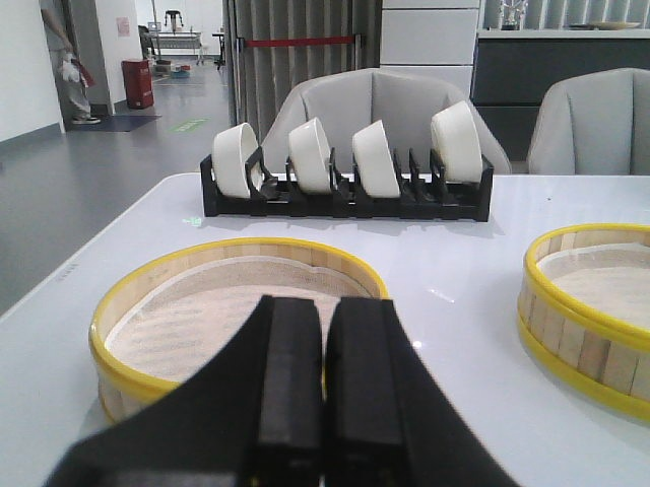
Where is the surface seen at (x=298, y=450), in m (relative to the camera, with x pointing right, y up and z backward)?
(-0.004, -0.032, -0.070)

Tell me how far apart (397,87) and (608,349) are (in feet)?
2.56

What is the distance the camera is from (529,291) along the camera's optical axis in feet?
1.38

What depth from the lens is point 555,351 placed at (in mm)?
389

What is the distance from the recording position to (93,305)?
498mm

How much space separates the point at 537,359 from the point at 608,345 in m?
0.07

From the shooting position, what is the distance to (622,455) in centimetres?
32.3

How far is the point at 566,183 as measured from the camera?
852 millimetres

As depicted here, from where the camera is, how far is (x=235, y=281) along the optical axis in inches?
18.72

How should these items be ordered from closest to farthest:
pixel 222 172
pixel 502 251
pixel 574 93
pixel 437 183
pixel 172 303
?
1. pixel 172 303
2. pixel 502 251
3. pixel 222 172
4. pixel 437 183
5. pixel 574 93

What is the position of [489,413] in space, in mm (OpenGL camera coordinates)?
(117, -138, -359)

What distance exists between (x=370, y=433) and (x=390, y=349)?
0.075ft

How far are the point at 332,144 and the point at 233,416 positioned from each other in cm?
98.8

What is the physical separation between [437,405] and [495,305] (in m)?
0.44

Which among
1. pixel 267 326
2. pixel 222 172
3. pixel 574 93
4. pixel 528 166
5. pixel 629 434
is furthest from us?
pixel 574 93

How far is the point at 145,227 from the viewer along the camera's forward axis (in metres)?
0.69

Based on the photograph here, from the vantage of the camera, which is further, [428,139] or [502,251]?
[428,139]

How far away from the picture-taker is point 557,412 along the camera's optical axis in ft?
1.18

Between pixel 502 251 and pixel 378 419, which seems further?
pixel 502 251

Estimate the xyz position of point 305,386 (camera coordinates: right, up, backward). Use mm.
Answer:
(-3, -27, -83)

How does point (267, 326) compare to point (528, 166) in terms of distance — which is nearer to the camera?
point (267, 326)

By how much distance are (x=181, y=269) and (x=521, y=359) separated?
306 millimetres

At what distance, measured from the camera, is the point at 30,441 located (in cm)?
33.6
